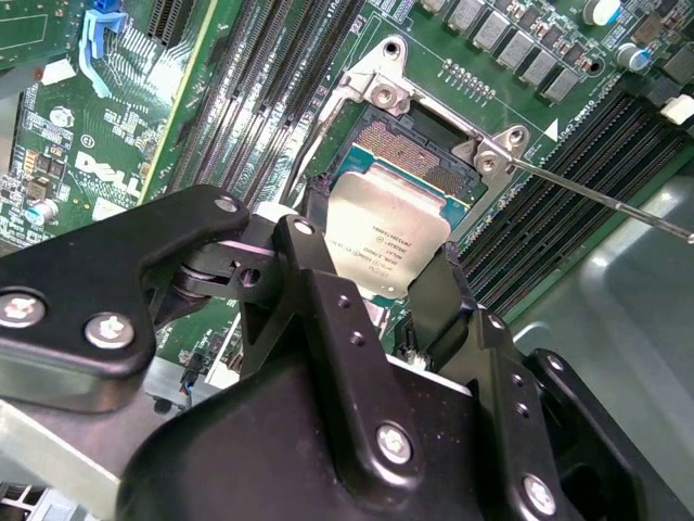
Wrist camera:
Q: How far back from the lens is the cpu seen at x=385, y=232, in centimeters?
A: 14.6 cm
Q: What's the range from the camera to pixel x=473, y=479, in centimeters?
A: 7.3 cm
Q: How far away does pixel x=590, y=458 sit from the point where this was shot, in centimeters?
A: 9.4 cm
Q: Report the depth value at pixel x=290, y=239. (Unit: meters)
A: 0.103 m
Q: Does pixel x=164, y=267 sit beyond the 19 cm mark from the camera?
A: no
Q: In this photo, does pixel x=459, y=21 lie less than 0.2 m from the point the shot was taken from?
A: yes
